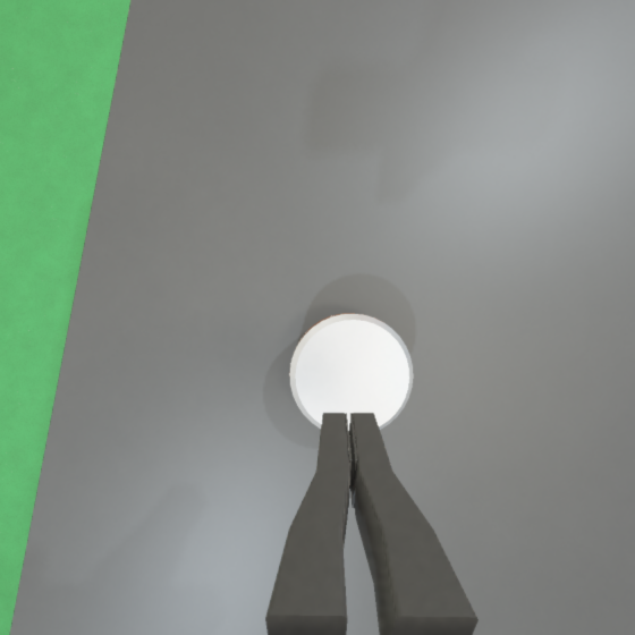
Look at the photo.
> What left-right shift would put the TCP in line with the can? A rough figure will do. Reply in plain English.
Approximately 1 cm to the right.
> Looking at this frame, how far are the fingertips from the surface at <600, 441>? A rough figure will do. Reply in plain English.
About 26 cm.
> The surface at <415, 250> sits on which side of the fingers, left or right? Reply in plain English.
right
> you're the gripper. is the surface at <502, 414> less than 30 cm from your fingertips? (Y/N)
Y
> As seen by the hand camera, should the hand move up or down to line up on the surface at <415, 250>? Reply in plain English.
It has to go up to point at the surface at <415, 250>.
